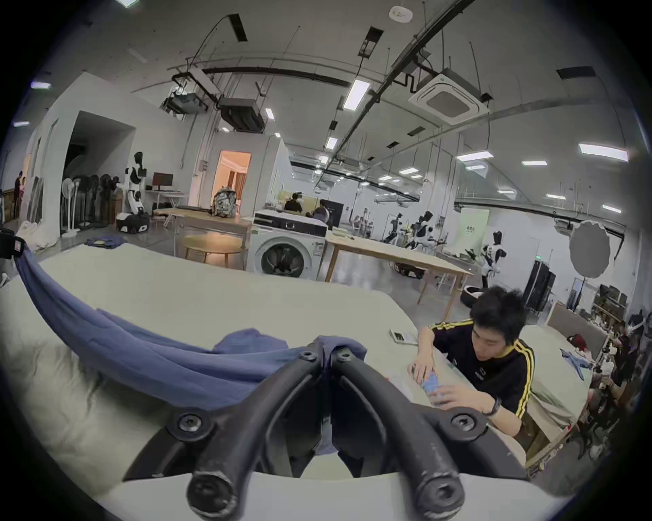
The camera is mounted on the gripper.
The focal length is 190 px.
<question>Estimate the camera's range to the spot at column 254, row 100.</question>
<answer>3.651 m</answer>
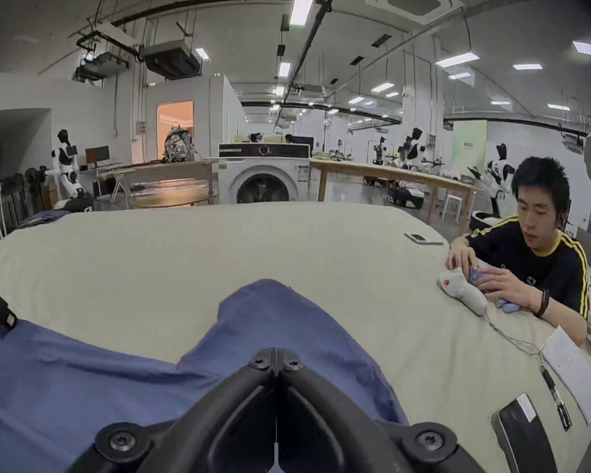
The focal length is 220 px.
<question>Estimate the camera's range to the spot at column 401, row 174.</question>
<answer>1.490 m</answer>
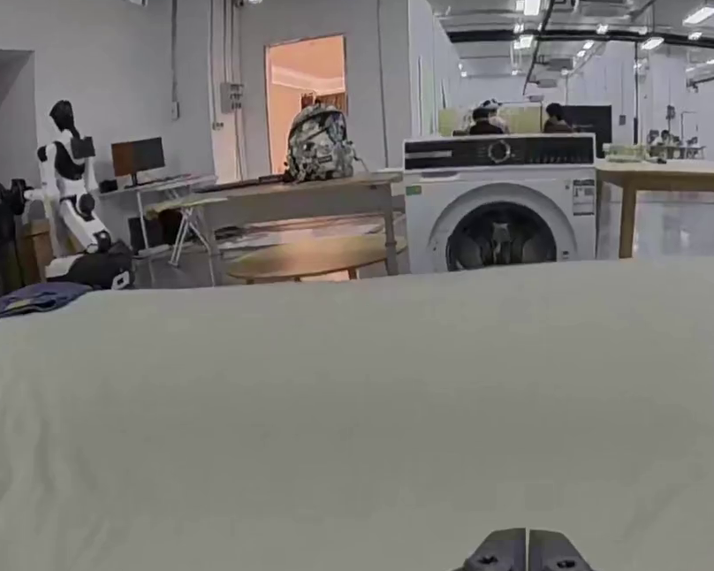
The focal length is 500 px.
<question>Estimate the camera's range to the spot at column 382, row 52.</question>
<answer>5.999 m</answer>
